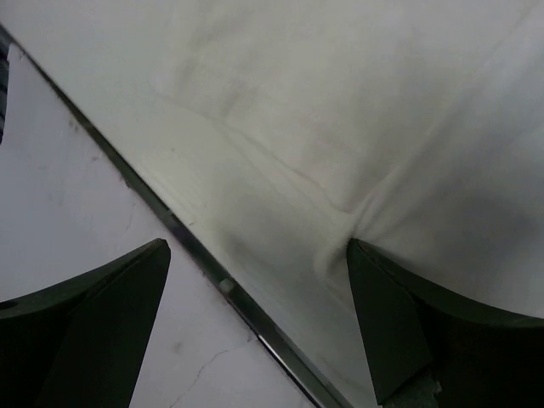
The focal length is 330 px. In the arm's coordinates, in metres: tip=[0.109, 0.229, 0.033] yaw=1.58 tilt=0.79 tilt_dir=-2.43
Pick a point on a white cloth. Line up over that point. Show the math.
White cloth: pixel (403, 105)
Where the gripper would land: (284, 230)
Error right in the image ≈ 0.051 m
Error up in the image ≈ 0.061 m
Image right, in the arm's axes = (cos(yaw), sin(yaw)) = (cos(1.58), sin(1.58)) = (-0.009, 1.000)
Image up, in the arm's axes = (-sin(yaw), cos(yaw)) = (-1.000, -0.009)
Move = error right * image right + error up * image up = 0.051 * (-0.009, 1.000) + 0.061 * (-1.000, -0.009) = (-0.061, 0.050) m
New position = tip + move = (0.109, 0.229) + (-0.061, 0.050) = (0.048, 0.279) m
Length of the move = sqrt((-0.061)^2 + 0.050^2) = 0.079 m
Lined up already (within 0.02 m)? 0.079 >= 0.02, so no
